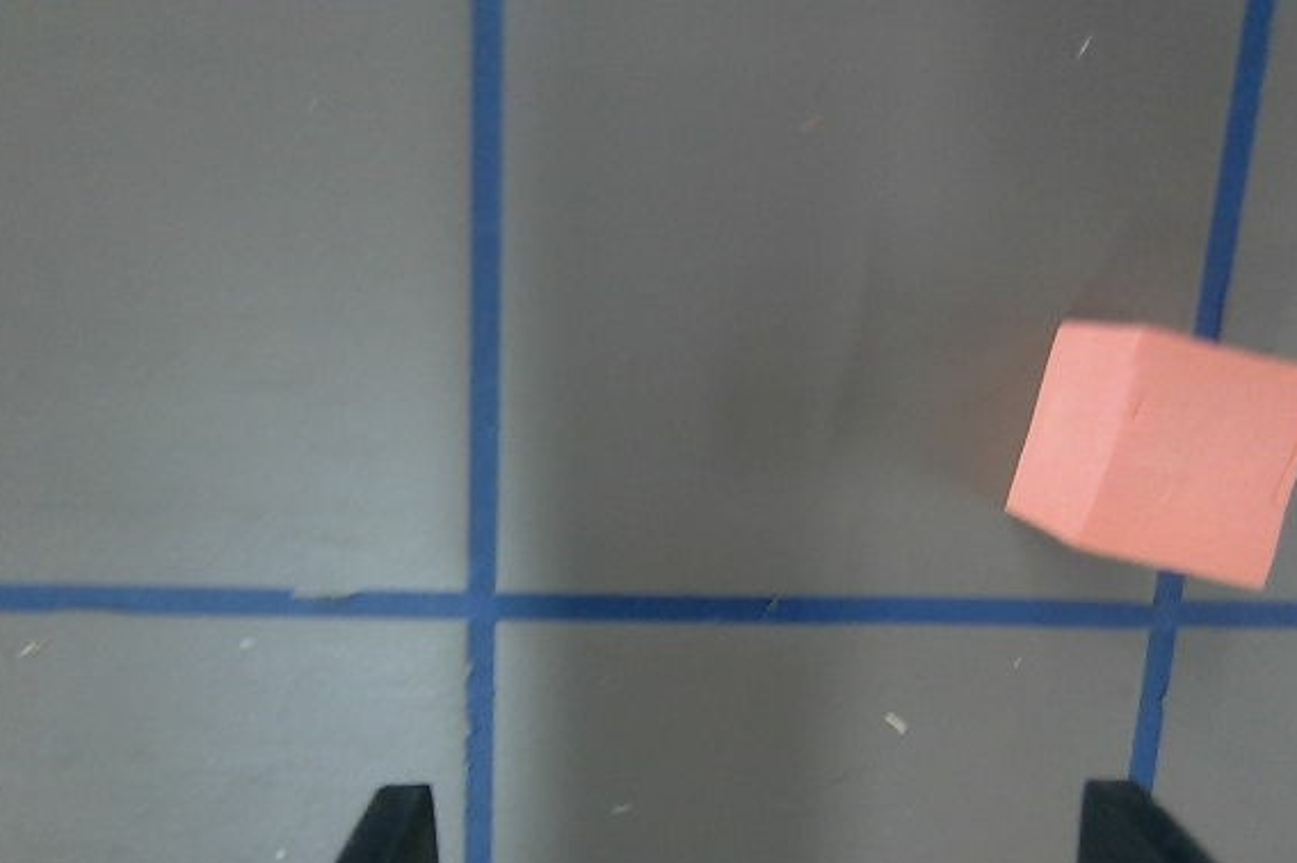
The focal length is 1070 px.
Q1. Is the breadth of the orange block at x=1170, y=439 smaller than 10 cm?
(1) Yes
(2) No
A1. (1)

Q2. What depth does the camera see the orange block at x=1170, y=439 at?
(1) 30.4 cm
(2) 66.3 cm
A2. (1)

